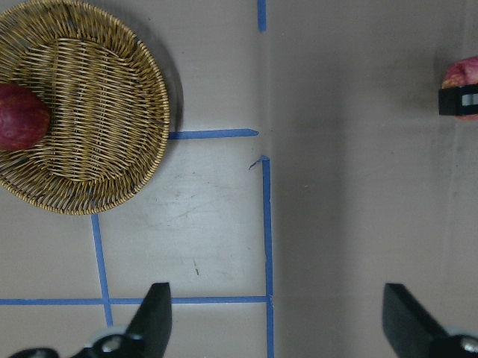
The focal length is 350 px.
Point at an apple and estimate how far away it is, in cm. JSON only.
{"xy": [24, 113], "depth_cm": 38.3}
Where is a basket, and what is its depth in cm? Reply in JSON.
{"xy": [65, 48], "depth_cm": 42.0}
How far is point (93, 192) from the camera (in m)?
0.45
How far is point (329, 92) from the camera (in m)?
0.43
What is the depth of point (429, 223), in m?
0.46
